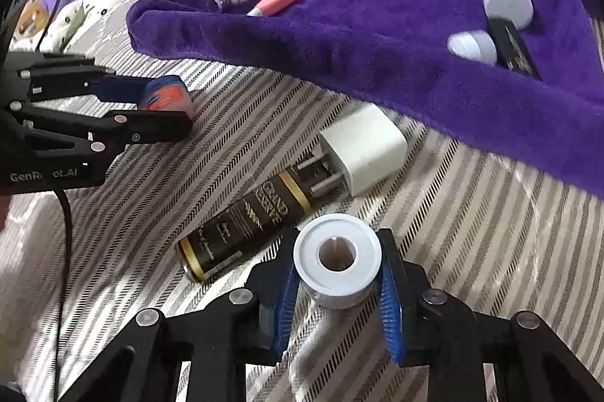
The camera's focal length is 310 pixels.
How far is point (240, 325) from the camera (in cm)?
6.8
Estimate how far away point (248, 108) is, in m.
0.18
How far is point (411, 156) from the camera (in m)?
0.15
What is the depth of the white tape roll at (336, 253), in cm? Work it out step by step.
Actual span ≈ 2.8 cm
Edge pixels: (301, 279), (378, 240)
Apparent span = √((378 - 301)² + (279 - 240)²) = 86 px
Depth = focal length × actual span / apparent span = 310 × 2.8 / 86 = 10.1 cm
